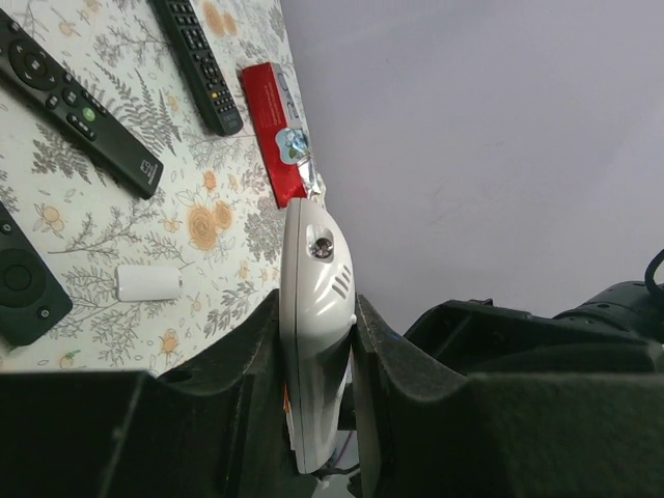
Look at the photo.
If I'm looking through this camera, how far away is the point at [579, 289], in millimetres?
Roughly 691 millimetres.
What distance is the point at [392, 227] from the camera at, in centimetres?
The camera is 76.6 centimetres from the point at [392, 227].
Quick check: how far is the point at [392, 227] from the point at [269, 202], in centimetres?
Looks like 30.4 centimetres.
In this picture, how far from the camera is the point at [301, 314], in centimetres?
Depth: 10.9 centimetres.
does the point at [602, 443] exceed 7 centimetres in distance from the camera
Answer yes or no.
no
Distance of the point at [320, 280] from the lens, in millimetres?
It's roughly 113 millimetres from the lens.
